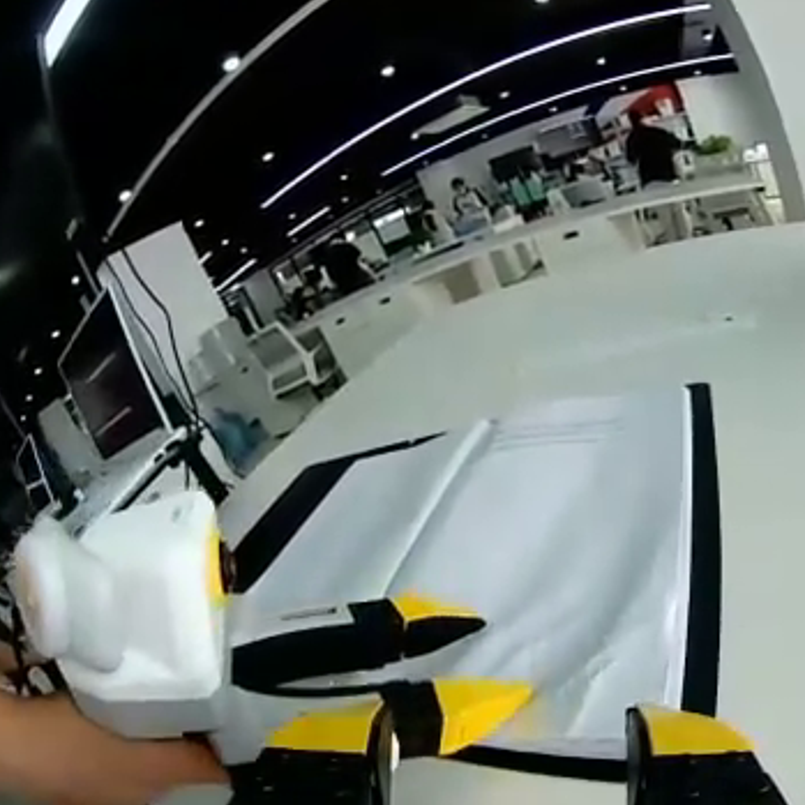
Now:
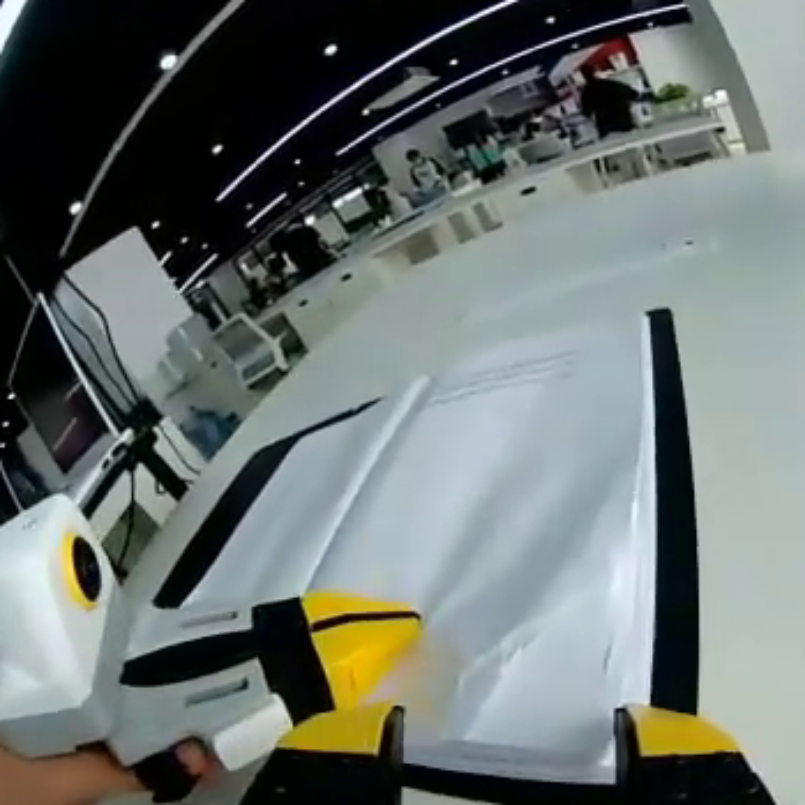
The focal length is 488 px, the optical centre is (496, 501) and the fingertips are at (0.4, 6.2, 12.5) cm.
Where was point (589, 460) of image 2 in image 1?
[638, 513]
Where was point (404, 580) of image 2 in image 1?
[475, 593]
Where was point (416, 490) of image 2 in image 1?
[485, 523]
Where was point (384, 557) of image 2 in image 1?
[457, 573]
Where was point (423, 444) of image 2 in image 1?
[487, 483]
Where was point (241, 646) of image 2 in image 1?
[343, 639]
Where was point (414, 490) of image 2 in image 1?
[482, 523]
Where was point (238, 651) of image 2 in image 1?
[341, 644]
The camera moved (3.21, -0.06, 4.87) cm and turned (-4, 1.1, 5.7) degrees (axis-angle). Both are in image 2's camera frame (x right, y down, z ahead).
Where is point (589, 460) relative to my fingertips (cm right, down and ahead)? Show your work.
Match in image 1: (638, 513)
Lens distortion: too large to triangulate
Depth ≈ 22.5 cm
Right of the camera = (x - centre x) · depth / focal length = (589 - 496) · 22.5 / 488 = 4.3 cm
Down from the camera = (y - centre y) · depth / focal length = (460 - 501) · 22.5 / 488 = -1.9 cm
From the fingertips = (right, down, depth) - fingertips = (4.3, -1.9, 22.5) - (0.4, 6.2, 12.5) = (3.9, -8.1, 10.0) cm
Between the fingers? no
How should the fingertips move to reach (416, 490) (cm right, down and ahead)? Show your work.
Match in image 1: (485, 523)
Lens distortion: small
With the camera's turn undone = (485, 523) rotated by (4, -1.1, -5.7) degrees = (476, 490)
Shift in x = 476 - 416 = 60 px
Pixels from centre = 476 - 496 = -20 px
Depth = (focal length · move right - pixels from centre · move ahead) / shift = (488 · 3.21 - (-20) · 4.87) / 60 = (1566.48 - (-97.4)) / 60 = 1663.88 / 60 = 27.7 cm
Right of the camera = (x - centre x) · depth / focal length = (416 - 496) · 27.7 / 488 = -4.5 cm
Down from the camera = (y - centre y) · depth / focal length = (490 - 501) · 27.7 / 488 = -0.6 cm
From the fingertips = (right, down, depth) - fingertips = (-4.5, -0.6, 27.7) - (0.4, 6.2, 12.5) = (-4.9, -6.8, 15.2) cm
Between the fingers? no
